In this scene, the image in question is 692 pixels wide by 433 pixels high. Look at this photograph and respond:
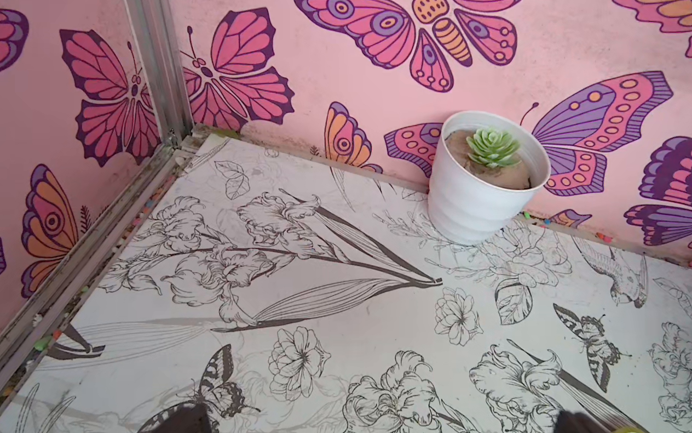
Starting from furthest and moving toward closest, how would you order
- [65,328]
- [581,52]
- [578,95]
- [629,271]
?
[629,271], [578,95], [581,52], [65,328]

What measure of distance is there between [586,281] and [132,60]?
62.5 centimetres

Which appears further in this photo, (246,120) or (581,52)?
(246,120)

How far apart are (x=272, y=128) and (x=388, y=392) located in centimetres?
37.6

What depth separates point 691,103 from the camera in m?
0.381

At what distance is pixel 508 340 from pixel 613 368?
0.407 feet

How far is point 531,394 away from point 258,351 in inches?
10.79

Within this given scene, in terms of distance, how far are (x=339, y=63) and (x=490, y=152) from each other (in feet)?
0.698

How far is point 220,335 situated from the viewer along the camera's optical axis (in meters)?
0.362

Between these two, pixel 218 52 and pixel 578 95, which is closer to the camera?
pixel 578 95

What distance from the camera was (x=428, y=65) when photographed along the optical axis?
1.433ft

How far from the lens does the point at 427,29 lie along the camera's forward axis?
16.18 inches

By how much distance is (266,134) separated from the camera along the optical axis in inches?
22.28

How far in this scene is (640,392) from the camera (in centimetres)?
36.5

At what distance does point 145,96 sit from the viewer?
1.711ft

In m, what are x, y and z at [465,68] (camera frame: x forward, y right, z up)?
(0.428, 0.143, 0.164)

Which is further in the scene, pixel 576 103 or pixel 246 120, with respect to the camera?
pixel 246 120

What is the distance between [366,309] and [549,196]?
31.9 centimetres

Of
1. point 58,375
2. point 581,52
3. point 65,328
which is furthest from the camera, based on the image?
point 581,52

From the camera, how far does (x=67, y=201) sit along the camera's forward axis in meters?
0.431

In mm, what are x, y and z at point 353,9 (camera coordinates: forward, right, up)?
(419, 10, 218)

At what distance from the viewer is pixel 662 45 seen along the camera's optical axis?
1.169ft

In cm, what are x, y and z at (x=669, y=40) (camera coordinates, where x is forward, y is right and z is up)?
(35.2, 33.7, 17.1)
